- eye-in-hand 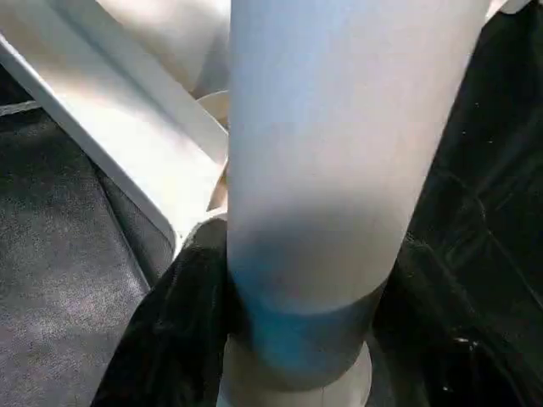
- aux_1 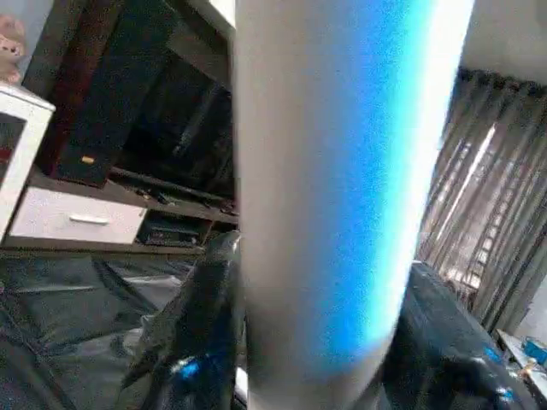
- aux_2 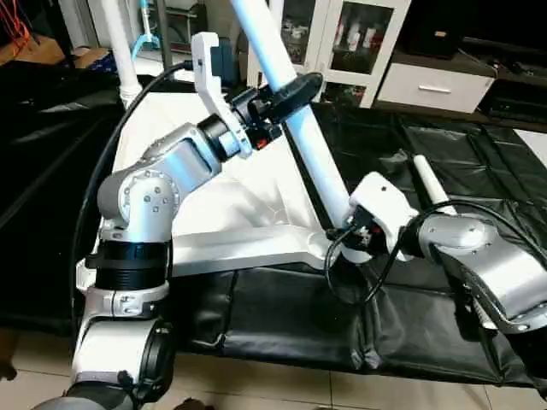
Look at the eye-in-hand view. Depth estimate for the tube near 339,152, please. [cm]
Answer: 5.4
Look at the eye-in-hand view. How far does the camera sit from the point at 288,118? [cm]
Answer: 5.3
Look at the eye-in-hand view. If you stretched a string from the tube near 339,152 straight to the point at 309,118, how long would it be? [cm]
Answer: 0.7
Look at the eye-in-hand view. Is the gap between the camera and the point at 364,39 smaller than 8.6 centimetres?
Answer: yes
